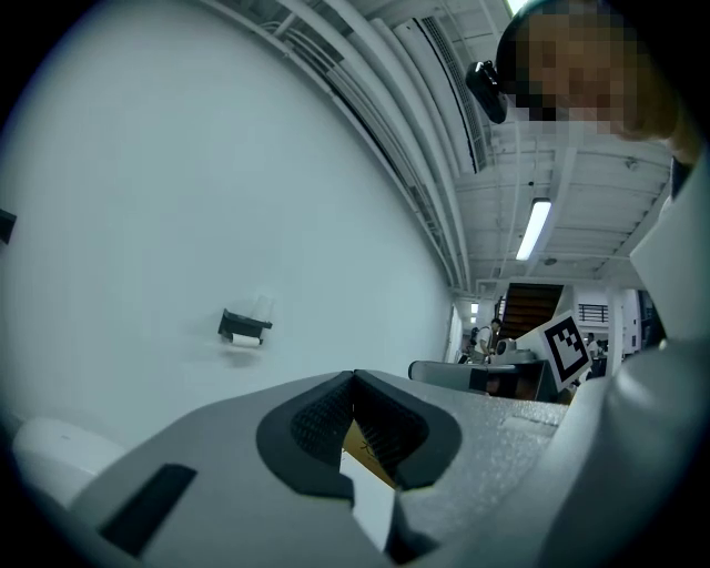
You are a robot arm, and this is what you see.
What's the additional depth of point (413, 284) compared with point (306, 195)? Use m. Reply in plain English.

Just about 1.19 meters.

What distance is point (469, 165) from the camera at? Use m. Reply in plain English.

The depth is 1.21 meters.

Please report the distance between the lens and point (345, 184). Use m. Reply in plain English.

Somewhere near 1.05 meters.

Ranking point (435, 314) and point (423, 306) by distance from the camera, which comes out farther? Reply in plain English.

Looks like point (435, 314).

